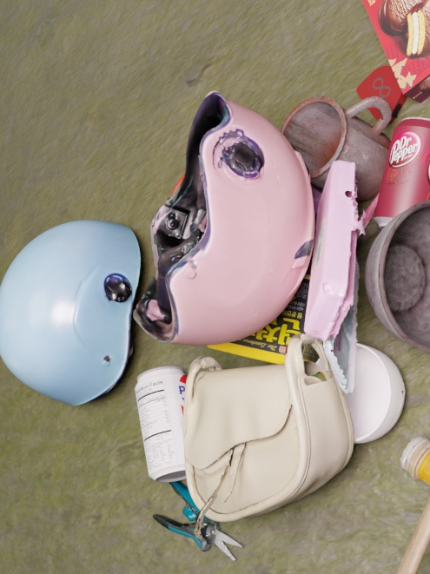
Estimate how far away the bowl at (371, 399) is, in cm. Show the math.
Endpoints: (377, 349), (356, 444)
Physical size ≈ 10.1 cm
Apparent size = √((377 - 356)² + (444 - 349)²) = 97 px
Focal length ≈ 800 px
Distance from the camera = focal length × physical size / apparent size = 800 × 10.1 / 97 = 83.3 cm
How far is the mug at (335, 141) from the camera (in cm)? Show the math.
Endpoints: (285, 137), (388, 137)
Physical size ≈ 11.2 cm
Apparent size = 388 - 285 = 103 px
Distance from the camera = focal length × physical size / apparent size = 800 × 11.2 / 103 = 87.0 cm
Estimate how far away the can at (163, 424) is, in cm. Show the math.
Endpoints: (161, 366), (160, 482)
Physical size ≈ 14.5 cm
Apparent size = √((161 - 160)² + (482 - 366)²) = 116 px
Distance from the camera = focal length × physical size / apparent size = 800 × 14.5 / 116 = 100.0 cm
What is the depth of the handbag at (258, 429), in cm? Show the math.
Endpoints: (291, 338), (291, 502)
Physical size ≈ 17.0 cm
Apparent size = 502 - 338 = 164 px
Distance from the camera = focal length × physical size / apparent size = 800 × 17.0 / 164 = 82.9 cm
